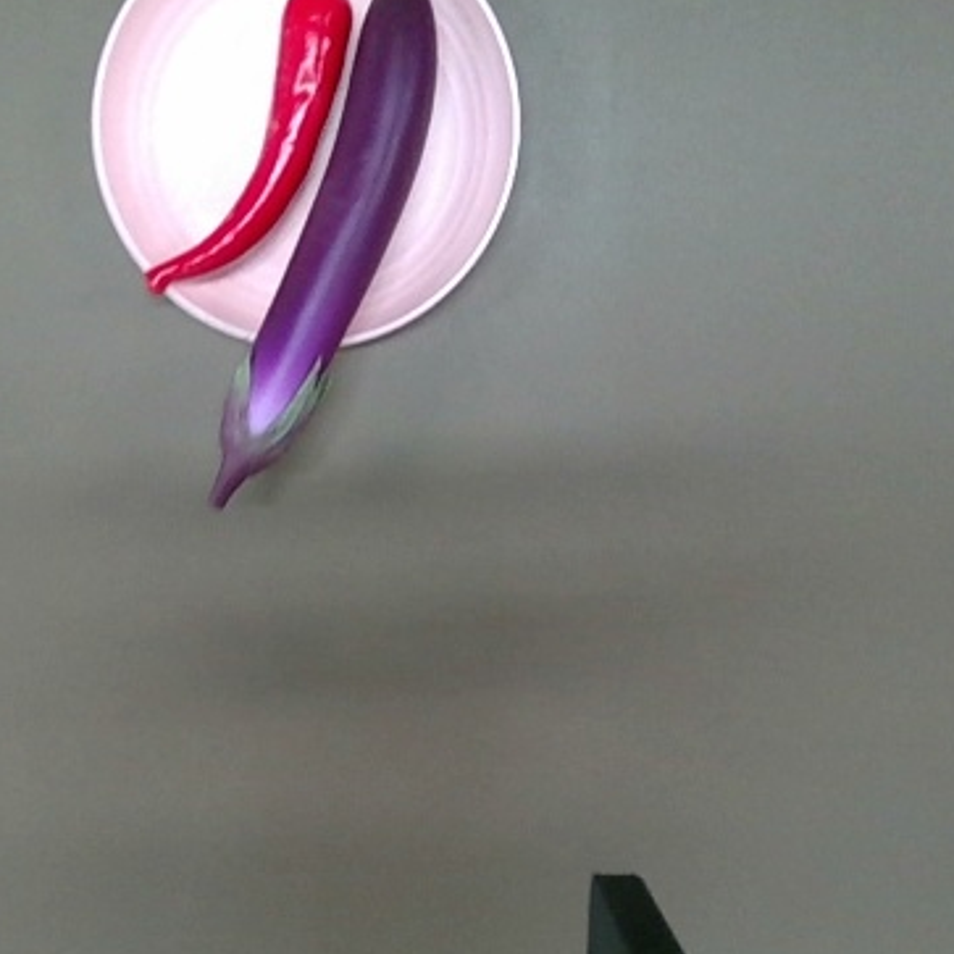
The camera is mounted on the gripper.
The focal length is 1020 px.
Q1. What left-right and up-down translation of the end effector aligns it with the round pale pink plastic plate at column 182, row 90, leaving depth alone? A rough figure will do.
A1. 3 in left and 9 in up

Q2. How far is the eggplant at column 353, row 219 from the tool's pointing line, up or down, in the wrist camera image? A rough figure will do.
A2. 6 in up

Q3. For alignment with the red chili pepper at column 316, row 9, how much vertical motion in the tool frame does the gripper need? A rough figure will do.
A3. 10 in up

